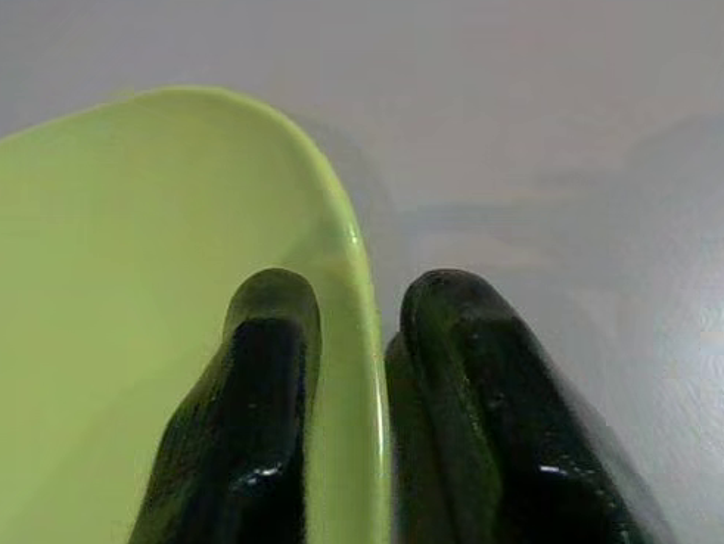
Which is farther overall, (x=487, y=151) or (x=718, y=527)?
(x=487, y=151)

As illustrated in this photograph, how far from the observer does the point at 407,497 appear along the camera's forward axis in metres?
0.091

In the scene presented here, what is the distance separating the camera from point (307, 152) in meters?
0.125

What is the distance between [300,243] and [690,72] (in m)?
0.085

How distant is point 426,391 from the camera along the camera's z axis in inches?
3.24

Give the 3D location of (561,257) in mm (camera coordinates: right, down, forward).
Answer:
(36, -3, 109)

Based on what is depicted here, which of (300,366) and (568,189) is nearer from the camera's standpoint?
(300,366)

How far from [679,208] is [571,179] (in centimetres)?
1.9

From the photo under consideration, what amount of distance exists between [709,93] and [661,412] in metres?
0.065

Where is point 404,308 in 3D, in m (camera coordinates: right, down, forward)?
(0.007, 0.006, 0.098)

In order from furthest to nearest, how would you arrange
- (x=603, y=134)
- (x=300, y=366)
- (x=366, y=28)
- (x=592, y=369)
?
(x=366, y=28), (x=603, y=134), (x=592, y=369), (x=300, y=366)

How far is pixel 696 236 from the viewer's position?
0.105 meters

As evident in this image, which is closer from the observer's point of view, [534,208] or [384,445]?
[384,445]

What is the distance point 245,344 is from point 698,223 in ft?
0.266

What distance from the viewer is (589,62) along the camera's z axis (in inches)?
5.10

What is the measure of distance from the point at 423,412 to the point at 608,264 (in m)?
0.044

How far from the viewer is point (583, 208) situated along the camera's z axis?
113mm

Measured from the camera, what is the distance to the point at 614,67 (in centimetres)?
12.7

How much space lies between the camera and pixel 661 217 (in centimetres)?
10.8

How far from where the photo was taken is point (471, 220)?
0.116 m

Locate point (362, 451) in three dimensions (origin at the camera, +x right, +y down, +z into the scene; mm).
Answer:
(0, 27, 88)

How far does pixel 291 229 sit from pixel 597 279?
59 mm

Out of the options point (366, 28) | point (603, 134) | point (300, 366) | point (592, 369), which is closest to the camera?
point (300, 366)
